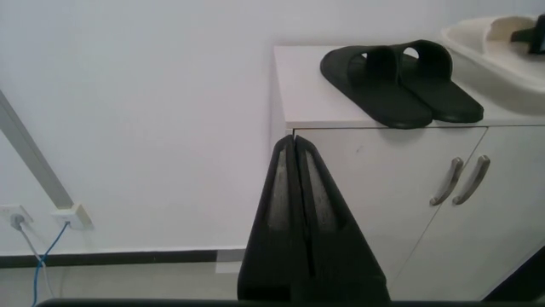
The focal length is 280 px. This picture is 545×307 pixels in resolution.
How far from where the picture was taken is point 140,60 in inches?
22.98

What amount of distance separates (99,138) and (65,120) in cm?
8.1

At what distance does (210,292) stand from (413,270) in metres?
0.669

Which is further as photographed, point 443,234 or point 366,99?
point 443,234

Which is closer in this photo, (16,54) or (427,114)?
(427,114)

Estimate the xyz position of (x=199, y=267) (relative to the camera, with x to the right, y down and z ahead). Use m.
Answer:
(-0.260, 0.410, 1.023)

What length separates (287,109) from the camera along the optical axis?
0.362 m

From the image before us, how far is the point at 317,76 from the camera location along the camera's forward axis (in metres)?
0.451

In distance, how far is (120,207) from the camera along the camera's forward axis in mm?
848

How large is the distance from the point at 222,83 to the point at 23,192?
26.27 inches

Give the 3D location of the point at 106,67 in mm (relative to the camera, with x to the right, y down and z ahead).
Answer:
(-349, -191, 587)

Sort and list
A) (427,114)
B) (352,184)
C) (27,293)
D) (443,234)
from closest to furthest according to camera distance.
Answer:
(427,114) < (352,184) < (443,234) < (27,293)

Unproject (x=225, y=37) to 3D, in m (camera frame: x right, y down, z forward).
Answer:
(-0.092, -0.248, 0.570)

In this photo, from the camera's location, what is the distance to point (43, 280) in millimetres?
964

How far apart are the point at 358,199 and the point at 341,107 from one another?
0.517 ft

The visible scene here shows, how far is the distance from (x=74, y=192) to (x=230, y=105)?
21.27 inches

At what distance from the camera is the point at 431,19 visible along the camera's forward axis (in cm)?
58.6

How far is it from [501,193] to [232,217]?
703 millimetres

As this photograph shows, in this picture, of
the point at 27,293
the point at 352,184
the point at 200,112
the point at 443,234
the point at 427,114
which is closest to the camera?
the point at 427,114

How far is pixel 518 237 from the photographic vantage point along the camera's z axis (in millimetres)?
559

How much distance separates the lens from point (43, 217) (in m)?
0.846

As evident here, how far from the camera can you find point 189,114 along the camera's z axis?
2.192 ft

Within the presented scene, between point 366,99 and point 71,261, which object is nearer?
point 366,99
